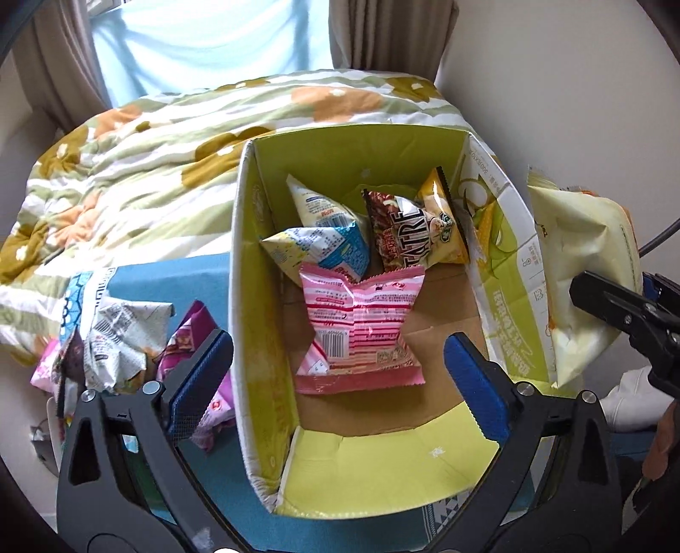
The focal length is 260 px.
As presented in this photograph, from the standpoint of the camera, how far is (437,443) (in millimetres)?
168

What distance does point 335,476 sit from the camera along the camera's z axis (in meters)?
0.14

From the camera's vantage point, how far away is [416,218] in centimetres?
23.6

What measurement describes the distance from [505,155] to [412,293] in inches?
33.89

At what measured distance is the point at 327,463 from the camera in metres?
0.15

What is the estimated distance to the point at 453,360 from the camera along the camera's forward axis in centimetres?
9.4

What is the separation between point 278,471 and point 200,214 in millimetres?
536

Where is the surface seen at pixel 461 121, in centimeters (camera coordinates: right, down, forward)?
(41.0, -46.6, 72.6)

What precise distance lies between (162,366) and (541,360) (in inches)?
12.75

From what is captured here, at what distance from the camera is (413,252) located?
24.8 cm

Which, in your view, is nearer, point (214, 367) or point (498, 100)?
point (214, 367)

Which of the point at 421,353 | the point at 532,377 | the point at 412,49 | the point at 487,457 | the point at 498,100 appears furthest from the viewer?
the point at 412,49

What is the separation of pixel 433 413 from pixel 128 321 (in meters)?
0.29

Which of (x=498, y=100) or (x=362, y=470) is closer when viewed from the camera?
(x=362, y=470)

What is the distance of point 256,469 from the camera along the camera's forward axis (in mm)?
102

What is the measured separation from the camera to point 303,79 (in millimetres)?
840

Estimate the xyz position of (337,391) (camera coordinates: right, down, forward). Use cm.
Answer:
(-0.2, 12.1, 21.8)
